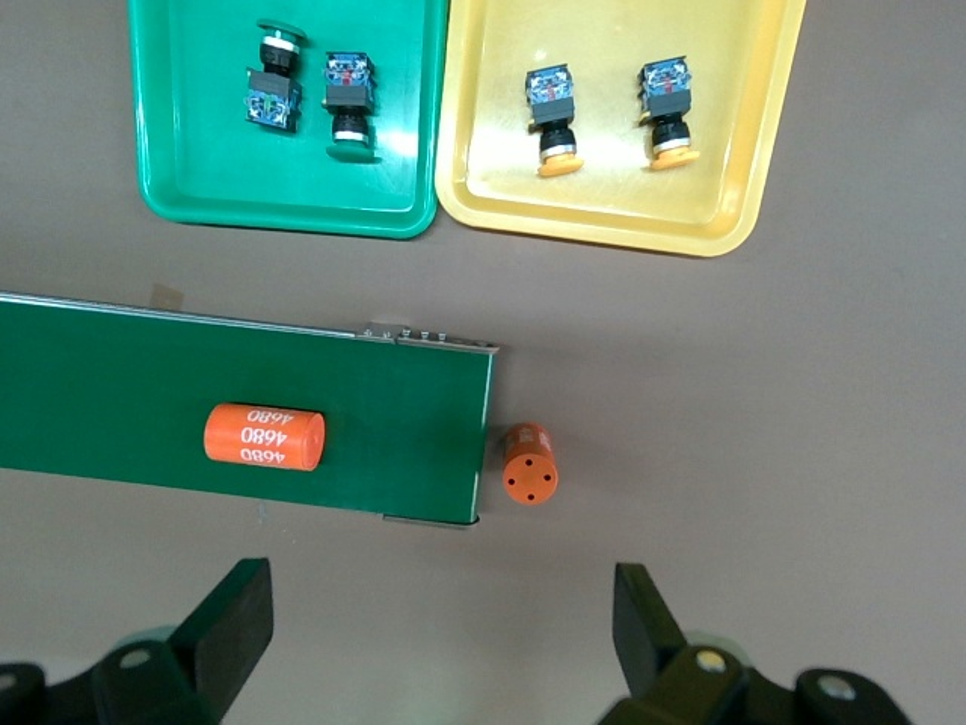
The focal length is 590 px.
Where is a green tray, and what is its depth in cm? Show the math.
Pixel: (213, 166)
Opposite edges: (135, 119), (436, 119)
Apparent span = 436 - 135 = 301 px
Real span ≈ 25.0 cm
Distance from the camera = focal length * real span / apparent span = 590 * 25.0 / 301 = 49.0 cm
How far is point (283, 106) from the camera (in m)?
0.469
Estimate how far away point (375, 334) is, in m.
0.498
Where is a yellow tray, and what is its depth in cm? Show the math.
Pixel: (696, 210)
Opposite edges: (442, 100), (776, 130)
Apparent span = sqrt((776 - 442)^2 + (130 - 100)^2) = 335 px
Real span ≈ 26.6 cm
Distance from the camera = focal length * real span / apparent span = 590 * 26.6 / 335 = 46.8 cm
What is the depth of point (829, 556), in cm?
56.9
